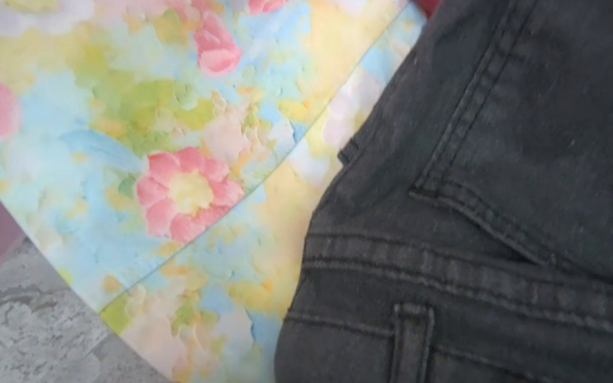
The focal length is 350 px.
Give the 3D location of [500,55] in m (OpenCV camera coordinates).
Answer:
(0.071, -0.046, 0.122)

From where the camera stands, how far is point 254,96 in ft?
0.65

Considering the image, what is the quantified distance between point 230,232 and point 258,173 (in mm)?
32

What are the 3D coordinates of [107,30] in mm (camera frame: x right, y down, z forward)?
(-92, -71, 184)

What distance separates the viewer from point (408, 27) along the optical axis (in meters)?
0.19

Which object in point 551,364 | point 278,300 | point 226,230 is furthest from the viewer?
point 226,230

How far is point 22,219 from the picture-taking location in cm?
14.1

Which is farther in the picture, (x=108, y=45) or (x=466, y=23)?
(x=108, y=45)

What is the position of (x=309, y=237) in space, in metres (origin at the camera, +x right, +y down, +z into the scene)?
(0.002, 0.016, 0.134)

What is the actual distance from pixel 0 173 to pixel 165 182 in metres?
0.05

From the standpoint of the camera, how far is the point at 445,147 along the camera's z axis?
136 millimetres

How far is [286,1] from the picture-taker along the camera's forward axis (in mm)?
222

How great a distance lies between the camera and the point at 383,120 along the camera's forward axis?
0.13 metres

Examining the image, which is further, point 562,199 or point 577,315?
point 562,199

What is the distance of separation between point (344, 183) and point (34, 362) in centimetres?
15.2

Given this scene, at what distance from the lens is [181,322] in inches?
5.35

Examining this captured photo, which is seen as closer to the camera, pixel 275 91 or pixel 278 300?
pixel 278 300

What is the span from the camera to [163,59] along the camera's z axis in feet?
0.64

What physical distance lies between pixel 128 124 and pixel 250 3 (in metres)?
0.11

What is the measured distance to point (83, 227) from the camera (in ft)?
0.48

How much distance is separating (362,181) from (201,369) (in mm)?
86

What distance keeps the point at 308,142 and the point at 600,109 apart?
0.12 m

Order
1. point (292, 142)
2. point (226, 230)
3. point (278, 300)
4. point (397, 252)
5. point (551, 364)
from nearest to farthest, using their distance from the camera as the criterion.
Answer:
point (551, 364) < point (397, 252) < point (278, 300) < point (226, 230) < point (292, 142)
